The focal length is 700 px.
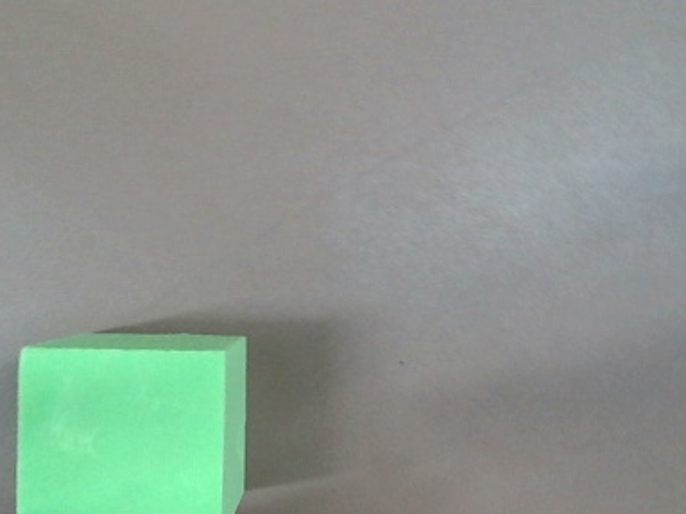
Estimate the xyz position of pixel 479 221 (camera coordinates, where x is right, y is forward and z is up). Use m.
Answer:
(0.053, 0.269, 0.014)

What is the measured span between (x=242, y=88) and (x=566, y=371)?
0.17 meters

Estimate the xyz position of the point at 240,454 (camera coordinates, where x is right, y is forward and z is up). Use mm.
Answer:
(-37, 251, -72)

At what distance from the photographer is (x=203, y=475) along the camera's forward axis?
0.20 metres

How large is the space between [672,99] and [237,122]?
17.1 centimetres

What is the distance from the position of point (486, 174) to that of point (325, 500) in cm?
14.1

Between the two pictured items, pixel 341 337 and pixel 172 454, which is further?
pixel 341 337

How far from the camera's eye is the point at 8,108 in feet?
0.87

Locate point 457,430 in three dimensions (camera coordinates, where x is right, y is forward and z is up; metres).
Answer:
(0.045, 0.266, -0.068)

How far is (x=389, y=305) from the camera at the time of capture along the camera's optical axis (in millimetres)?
267

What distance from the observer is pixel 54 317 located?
265mm

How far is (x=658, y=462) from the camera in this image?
26.7 cm

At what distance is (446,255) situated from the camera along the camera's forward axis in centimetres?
26.8

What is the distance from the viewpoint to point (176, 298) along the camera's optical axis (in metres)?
0.27

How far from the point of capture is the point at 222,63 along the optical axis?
268 millimetres

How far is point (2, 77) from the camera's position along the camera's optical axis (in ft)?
0.87

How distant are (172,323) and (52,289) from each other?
47 mm

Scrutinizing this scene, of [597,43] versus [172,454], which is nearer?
[172,454]

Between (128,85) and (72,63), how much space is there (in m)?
0.02

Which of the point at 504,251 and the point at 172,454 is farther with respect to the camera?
the point at 504,251

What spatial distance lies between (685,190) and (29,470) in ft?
0.83
